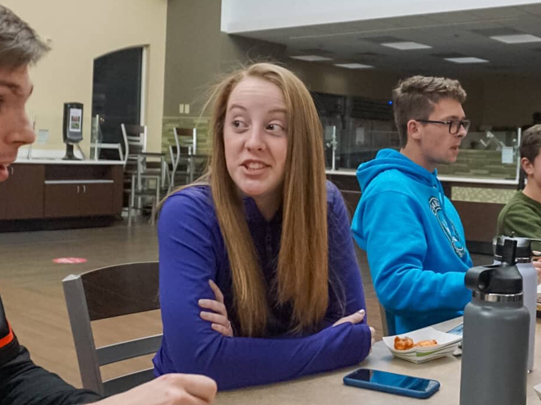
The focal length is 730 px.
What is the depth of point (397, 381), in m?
1.24
